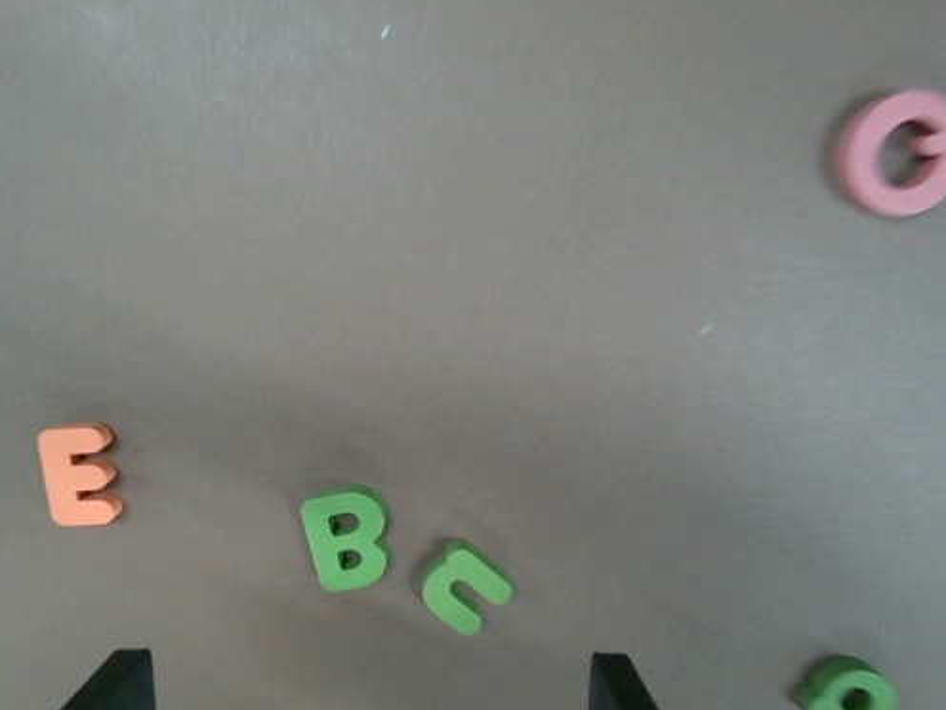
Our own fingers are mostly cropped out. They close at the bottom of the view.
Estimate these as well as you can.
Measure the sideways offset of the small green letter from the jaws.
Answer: right 1.8 cm
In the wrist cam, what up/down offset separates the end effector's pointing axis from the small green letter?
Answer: up 0.2 cm
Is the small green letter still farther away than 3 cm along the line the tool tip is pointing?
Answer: yes
